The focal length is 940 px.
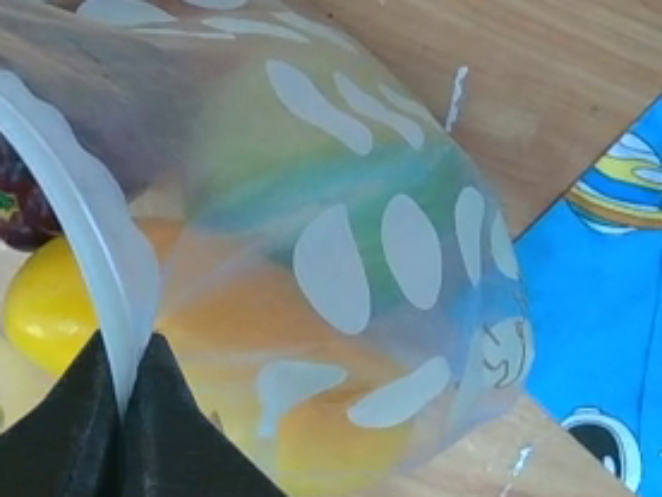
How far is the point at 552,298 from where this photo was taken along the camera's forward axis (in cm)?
37.7

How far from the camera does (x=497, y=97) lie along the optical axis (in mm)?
374

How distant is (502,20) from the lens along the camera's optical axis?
372 millimetres

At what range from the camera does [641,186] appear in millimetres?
373

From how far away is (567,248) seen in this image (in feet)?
1.233

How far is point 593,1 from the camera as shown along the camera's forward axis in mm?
371

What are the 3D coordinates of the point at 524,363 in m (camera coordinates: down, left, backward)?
(0.041, -0.067, -0.347)

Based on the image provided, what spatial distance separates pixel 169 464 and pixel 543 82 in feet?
1.019

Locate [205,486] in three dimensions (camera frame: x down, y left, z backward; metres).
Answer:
(0.022, 0.012, -0.086)

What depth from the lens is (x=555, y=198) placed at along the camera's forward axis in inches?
14.80

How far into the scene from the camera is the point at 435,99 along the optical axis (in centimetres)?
37.5

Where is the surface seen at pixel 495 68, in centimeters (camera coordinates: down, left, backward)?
(-6.9, -6.2, -37.4)

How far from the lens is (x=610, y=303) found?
1.233 ft
